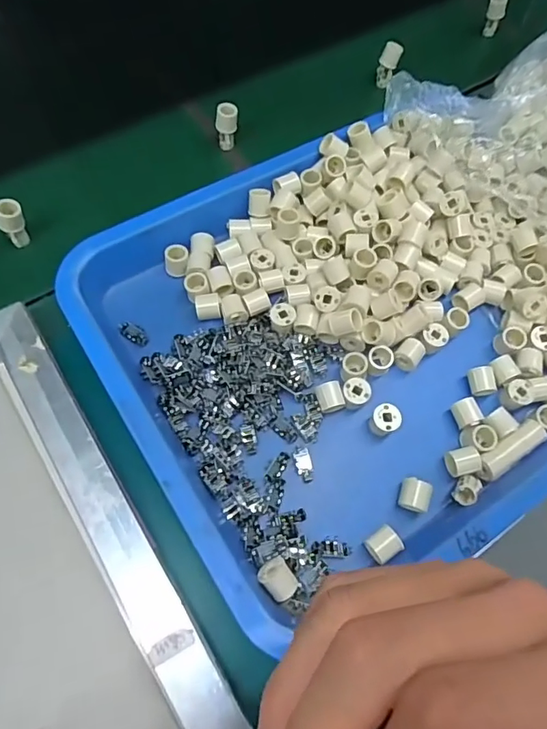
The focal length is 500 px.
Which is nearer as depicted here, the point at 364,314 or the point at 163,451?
the point at 163,451

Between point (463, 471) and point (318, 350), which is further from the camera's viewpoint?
point (318, 350)

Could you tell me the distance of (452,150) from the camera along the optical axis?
44.9cm

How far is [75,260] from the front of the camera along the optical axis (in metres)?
0.384

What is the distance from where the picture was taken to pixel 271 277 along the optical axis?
40.6cm

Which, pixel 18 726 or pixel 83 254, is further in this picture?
pixel 83 254

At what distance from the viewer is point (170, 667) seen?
0.937 feet

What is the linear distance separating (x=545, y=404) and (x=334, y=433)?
160mm

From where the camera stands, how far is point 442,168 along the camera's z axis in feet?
1.438

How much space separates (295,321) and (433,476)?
0.507ft

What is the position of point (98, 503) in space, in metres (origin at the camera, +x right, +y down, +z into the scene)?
(-0.113, 0.090, 0.325)

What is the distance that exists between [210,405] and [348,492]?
117 millimetres

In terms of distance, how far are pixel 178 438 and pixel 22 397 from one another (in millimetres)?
113

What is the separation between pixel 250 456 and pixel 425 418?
136mm

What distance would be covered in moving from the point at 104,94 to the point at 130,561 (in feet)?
3.531

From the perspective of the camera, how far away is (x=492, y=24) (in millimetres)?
610

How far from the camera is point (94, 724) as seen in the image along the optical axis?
1.014 feet

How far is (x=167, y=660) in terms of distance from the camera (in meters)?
0.288

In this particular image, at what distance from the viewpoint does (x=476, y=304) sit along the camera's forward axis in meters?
0.411

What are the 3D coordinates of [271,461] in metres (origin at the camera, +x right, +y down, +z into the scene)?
(-0.002, 0.069, 0.358)

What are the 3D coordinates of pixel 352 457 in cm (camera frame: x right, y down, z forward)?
(5.8, 6.8, 36.8)
